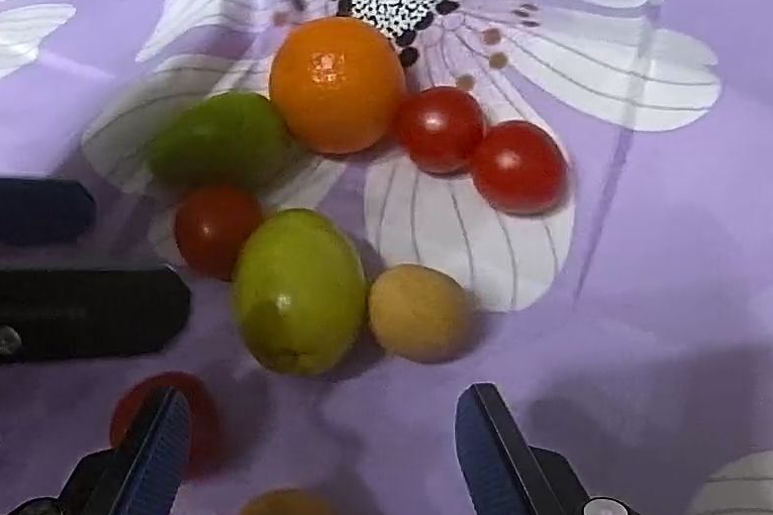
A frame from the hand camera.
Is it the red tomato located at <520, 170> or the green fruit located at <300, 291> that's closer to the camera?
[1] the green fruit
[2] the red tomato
1
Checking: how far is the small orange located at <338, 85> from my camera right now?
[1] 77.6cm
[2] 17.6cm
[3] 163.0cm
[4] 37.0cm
2
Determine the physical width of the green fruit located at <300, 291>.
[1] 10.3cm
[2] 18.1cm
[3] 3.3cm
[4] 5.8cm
3
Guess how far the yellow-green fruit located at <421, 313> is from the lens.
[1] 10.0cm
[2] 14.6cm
2
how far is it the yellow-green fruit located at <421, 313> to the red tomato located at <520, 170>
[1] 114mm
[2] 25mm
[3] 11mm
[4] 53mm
4
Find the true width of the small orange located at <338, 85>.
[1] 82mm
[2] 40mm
2
